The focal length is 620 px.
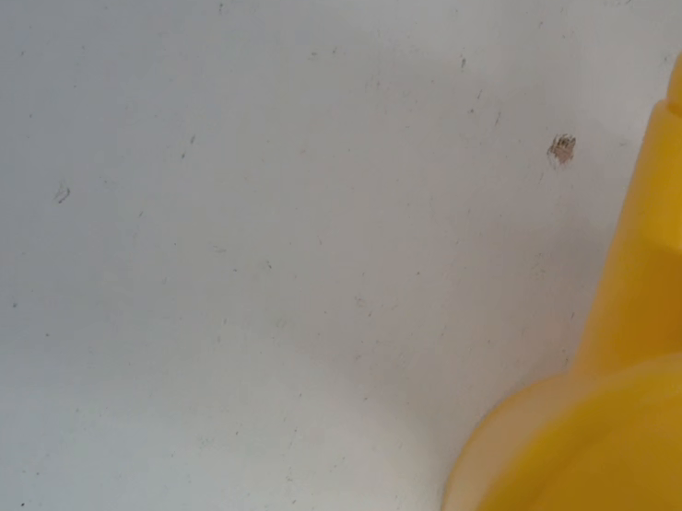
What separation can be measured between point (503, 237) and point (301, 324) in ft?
0.240

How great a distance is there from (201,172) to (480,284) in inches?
3.89

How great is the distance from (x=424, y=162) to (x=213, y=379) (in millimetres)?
97

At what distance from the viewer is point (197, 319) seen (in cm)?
21.7

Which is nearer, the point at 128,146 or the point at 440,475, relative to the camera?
the point at 440,475

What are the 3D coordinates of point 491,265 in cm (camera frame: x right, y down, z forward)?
(5.3, 0.4, 20.6)

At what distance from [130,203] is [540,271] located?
0.137 meters

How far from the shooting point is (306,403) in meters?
0.207

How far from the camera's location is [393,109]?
0.719ft

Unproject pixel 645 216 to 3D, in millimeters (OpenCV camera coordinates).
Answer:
(70, -9, 132)

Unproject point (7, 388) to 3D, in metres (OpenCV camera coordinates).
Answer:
(-0.099, 0.040, 0.222)

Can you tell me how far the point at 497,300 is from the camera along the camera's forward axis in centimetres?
20.4

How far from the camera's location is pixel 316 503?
0.202m

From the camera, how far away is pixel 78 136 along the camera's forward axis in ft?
0.762

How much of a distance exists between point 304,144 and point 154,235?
5.6 cm

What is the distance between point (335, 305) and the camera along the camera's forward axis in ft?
0.692

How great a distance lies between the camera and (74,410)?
0.714ft

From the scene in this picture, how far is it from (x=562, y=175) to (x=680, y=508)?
145 mm

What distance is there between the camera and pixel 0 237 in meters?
0.230
